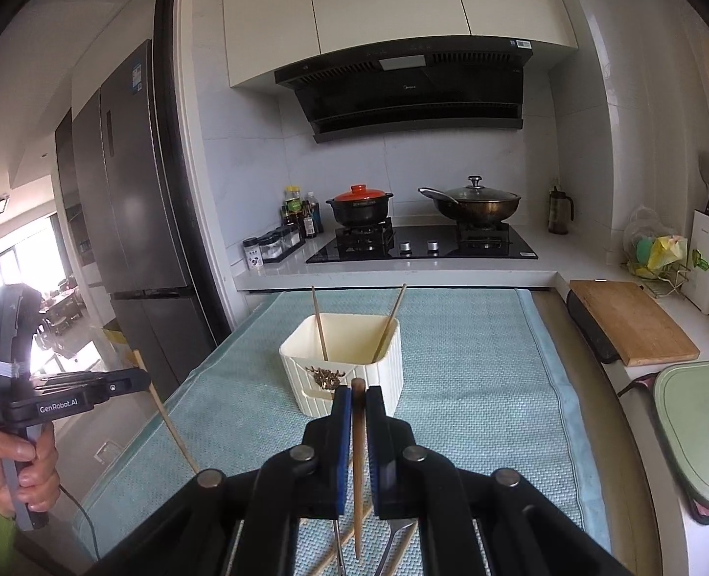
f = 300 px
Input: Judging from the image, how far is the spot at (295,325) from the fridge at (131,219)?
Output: 86.0 cm
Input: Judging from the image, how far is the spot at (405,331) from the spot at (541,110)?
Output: 111.0 cm
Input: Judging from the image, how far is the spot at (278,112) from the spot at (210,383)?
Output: 119.8 cm
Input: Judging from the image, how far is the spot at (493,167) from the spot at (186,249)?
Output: 123.0 cm
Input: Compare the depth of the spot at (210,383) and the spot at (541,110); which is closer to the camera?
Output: the spot at (210,383)
